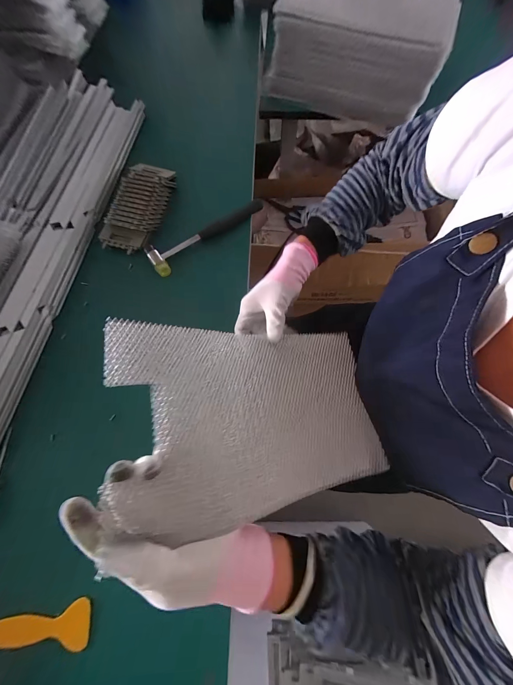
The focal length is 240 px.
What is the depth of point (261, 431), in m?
0.27
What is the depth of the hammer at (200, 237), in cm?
46.1
